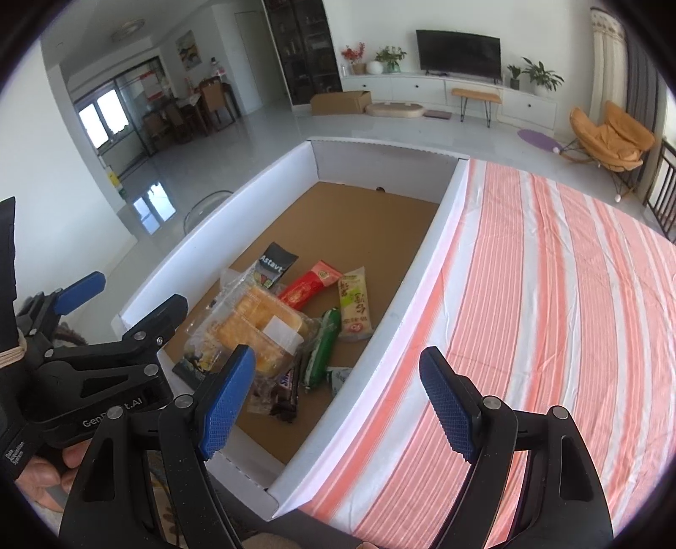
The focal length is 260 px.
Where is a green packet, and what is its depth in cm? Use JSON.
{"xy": [325, 346], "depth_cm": 26.1}
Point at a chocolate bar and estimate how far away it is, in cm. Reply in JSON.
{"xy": [287, 384], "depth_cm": 24.6}
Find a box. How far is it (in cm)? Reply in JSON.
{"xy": [423, 270], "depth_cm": 20.5}
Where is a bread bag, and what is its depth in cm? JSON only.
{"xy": [258, 325], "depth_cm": 23.1}
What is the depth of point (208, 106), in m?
2.84
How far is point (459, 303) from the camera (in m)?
0.28
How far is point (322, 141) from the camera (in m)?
0.43
